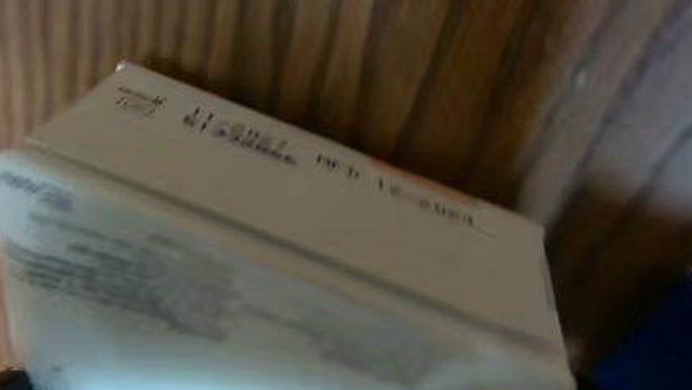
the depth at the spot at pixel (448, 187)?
4 in

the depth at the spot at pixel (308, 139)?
4 in

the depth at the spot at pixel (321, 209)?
3 in

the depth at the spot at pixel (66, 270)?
3 in

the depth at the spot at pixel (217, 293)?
3 in

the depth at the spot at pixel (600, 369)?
5 in

